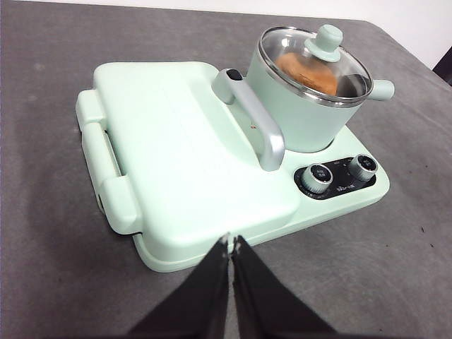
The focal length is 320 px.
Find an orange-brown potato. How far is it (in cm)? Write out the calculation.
Location: (306, 72)
Endpoints: (279, 56), (337, 85)
Span in the image = √((337 − 279)² + (85 − 56)²) = 65 px
Actual span ≈ 8.6 cm
Distance = focal length × actual span ÷ span in the image = 320 × 8.6 ÷ 65 = 42.3 cm
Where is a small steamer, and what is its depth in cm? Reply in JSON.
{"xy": [300, 106], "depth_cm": 37.7}
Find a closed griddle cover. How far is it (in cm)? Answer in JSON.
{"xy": [176, 140], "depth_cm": 33.6}
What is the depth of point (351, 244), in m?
0.43
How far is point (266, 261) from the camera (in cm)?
37.5
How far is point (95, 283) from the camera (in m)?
0.31
